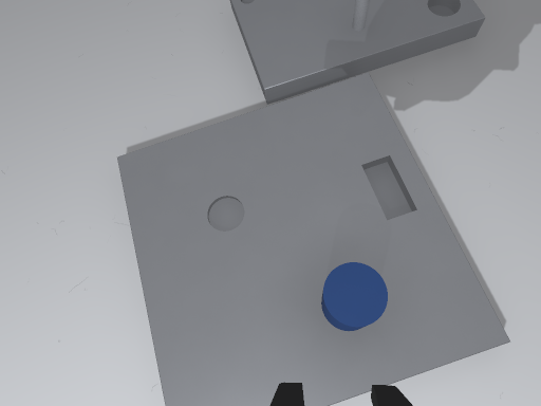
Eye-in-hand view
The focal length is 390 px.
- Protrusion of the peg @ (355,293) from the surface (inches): 1.8 in
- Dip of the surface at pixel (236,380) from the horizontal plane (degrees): 0 deg
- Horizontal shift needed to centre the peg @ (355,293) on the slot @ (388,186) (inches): 3.3 in
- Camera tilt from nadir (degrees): 21 deg
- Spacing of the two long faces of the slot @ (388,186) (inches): 0.8 in
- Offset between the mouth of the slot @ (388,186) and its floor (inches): 0.4 in
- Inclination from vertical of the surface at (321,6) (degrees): 90 deg
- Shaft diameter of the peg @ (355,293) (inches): 1.2 in
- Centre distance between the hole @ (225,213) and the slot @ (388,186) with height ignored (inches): 4.4 in
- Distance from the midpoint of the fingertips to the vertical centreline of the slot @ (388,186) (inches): 4.8 in
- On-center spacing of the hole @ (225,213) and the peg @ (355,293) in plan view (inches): 3.9 in
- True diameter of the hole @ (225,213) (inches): 1.0 in
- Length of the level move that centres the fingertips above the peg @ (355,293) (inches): 1.5 in
